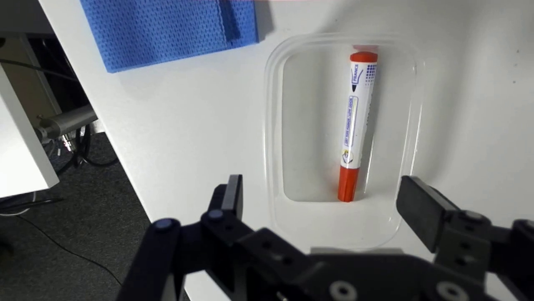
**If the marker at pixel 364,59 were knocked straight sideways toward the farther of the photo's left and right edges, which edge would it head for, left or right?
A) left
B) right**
A) left

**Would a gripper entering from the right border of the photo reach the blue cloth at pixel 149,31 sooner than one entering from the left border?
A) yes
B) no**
B) no

